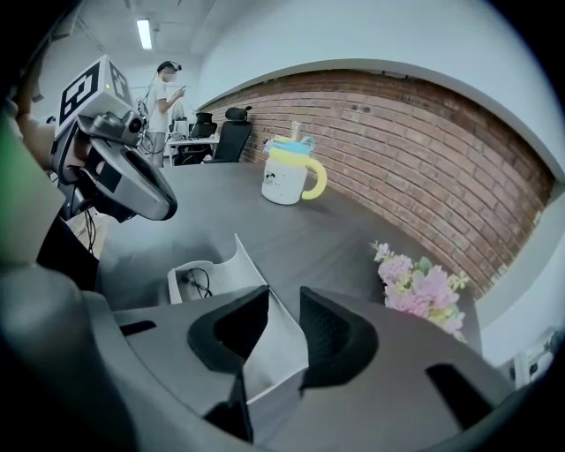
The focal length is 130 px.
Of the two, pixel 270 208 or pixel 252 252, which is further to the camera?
pixel 270 208

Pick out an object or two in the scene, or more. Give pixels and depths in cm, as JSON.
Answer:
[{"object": "raised lid", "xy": [265, 340], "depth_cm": 11.3}]

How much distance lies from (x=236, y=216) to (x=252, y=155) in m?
1.24

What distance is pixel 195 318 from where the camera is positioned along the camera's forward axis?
49 mm

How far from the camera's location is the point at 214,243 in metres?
0.20

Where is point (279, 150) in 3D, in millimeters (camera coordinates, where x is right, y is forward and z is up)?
(-11, 300, 177)

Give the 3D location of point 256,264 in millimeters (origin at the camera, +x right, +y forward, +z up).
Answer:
(-41, 191, -61)

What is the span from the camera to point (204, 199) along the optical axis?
0.30 metres

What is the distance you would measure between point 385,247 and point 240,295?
0.922 ft

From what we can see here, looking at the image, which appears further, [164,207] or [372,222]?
[372,222]

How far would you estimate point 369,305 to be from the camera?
6.6 centimetres

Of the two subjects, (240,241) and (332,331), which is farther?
(240,241)

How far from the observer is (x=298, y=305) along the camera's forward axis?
153 mm

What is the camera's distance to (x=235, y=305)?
67 mm

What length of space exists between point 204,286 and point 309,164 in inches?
12.92

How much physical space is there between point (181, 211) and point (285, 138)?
297 mm

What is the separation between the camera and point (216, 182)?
0.40 m

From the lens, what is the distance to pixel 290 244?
243 mm
